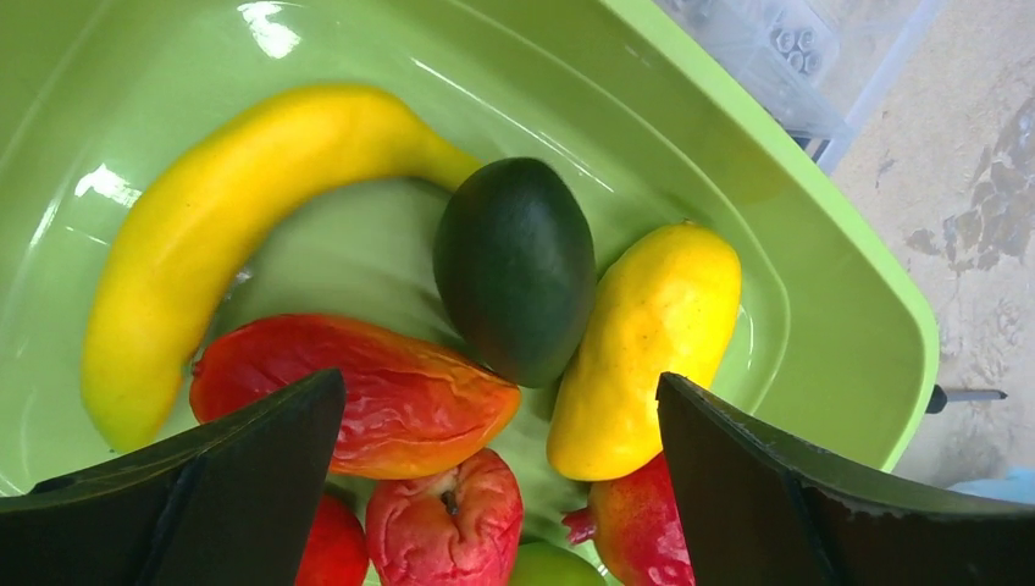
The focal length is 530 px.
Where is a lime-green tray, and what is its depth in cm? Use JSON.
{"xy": [367, 73], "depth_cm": 18.2}
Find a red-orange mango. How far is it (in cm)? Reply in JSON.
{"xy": [367, 409], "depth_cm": 16.8}
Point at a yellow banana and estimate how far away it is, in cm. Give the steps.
Location: (208, 232)
Endpoints: (81, 369), (402, 102)
Apparent size = √((402 − 81)² + (369 − 102)²) = 418 px
Physical size ≈ 12.9 cm
Depth = focal length × physical size ÷ apparent size = 530 × 12.9 ÷ 418 = 16.4 cm
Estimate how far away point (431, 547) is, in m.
0.186
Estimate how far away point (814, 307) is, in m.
0.246
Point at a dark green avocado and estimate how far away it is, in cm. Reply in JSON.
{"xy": [514, 267], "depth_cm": 16.2}
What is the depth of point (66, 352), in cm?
17.9
